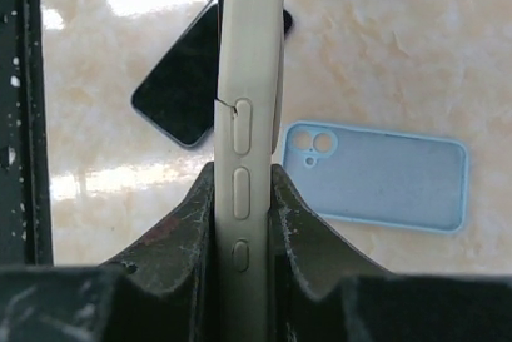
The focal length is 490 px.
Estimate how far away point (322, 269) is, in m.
0.075
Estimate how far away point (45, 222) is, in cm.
40.0
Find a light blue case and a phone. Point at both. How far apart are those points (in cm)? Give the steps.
Light blue case: pixel (357, 174), depth ≈ 40.1 cm
Phone: pixel (177, 94), depth ≈ 40.9 cm
Difference in the image plane ≈ 16.2 cm
Depth difference = 40.9 − 40.1 = 0.8 cm
Straight-line distance = √(difference in the image plane² + depth difference²) = √(16.2² + 0.8²) = 16.2 cm
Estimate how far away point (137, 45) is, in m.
0.426
